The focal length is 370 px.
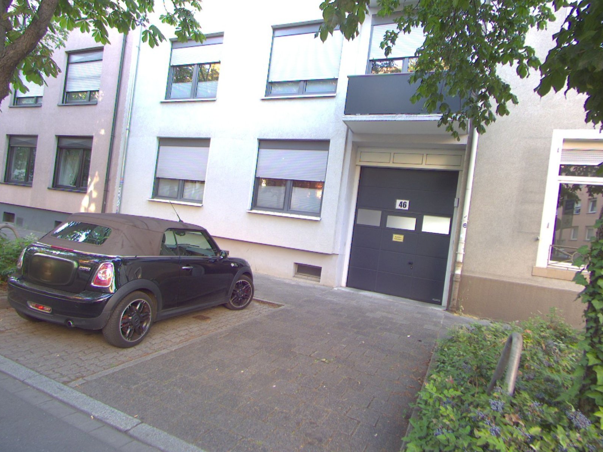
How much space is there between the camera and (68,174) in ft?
46.8

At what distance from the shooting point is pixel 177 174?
1140cm

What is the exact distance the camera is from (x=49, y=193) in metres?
13.8

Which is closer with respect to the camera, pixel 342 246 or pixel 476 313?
pixel 476 313

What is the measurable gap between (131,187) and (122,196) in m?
0.46

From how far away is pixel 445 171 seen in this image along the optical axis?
28.9 ft

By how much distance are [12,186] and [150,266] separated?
1439 centimetres

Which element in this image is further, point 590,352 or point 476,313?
point 476,313

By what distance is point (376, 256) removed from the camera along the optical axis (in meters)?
9.34

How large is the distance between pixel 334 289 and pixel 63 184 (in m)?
11.6

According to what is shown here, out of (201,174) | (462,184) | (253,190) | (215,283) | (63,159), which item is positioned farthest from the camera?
(63,159)

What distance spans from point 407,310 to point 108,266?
579cm

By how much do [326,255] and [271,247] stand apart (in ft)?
5.27

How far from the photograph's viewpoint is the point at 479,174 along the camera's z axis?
26.0 ft

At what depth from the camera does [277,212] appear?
990 centimetres

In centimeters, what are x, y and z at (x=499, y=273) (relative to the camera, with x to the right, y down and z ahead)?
(406, 95, 764)

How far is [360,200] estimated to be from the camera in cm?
958

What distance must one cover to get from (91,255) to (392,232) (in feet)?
22.5

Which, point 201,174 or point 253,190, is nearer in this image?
point 253,190

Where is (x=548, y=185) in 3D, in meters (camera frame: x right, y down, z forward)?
(4.88, -0.76, 7.38)

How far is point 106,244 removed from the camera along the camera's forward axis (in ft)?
13.6

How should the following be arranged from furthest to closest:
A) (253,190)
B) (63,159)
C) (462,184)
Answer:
(63,159)
(253,190)
(462,184)

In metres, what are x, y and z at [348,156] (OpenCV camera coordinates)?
(1.15, -1.63, 9.14)
